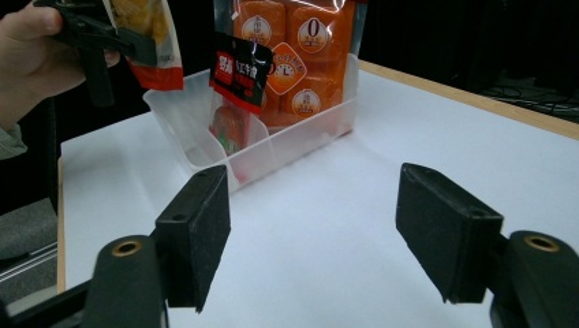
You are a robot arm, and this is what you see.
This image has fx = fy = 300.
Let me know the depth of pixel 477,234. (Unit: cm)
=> I'd say 6.8cm.
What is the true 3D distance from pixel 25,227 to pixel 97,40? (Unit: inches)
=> Looks like 58.7in.
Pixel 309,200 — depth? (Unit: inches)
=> 11.9in, roughly.
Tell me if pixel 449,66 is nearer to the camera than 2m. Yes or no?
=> yes
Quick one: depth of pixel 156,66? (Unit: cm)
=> Estimated at 26.6cm.
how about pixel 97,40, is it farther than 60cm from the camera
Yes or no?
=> no
